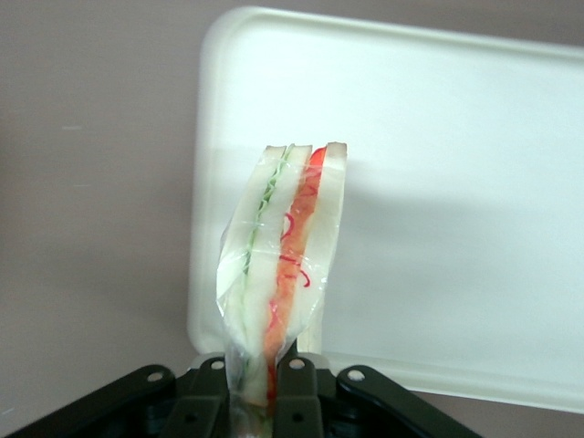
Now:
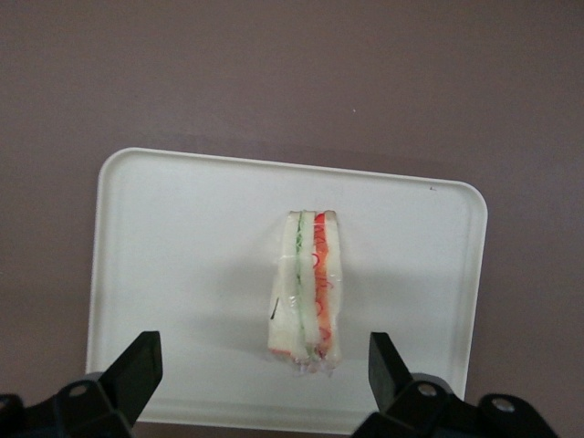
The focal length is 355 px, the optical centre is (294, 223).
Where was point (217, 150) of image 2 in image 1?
[374, 17]
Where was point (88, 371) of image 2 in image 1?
[192, 308]
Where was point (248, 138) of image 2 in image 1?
out of view
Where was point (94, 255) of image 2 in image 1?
[198, 166]
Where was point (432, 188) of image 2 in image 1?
out of view
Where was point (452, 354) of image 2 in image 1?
out of view
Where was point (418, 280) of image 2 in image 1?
out of view
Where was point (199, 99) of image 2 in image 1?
out of view
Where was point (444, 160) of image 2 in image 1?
out of view
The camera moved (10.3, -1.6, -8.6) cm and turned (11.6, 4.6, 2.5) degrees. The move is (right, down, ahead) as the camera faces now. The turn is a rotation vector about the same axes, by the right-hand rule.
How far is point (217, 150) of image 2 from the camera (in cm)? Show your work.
Same point in image 1: (374, 17)
Lens distortion: small
With the camera's turn undone = (374, 17) rotated by (-11.6, -4.6, -2.5) degrees = (332, 104)
Disparity in x = 332 − 217 = 115 px
Pixels from centre = 332 − 294 = 38 px
Depth = (focal length × move right − pixels from centre × move ahead) ÷ disparity = (355 × 10.3 − 38 × (-8.6)) ÷ 115 = (3656.5 − (-326.8)) ÷ 115 = 3983.3 ÷ 115 = 34.6 cm
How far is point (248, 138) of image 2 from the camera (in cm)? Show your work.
Same point in image 1: out of view, so can't triangulate
Estimated depth ≈ 34.5 cm
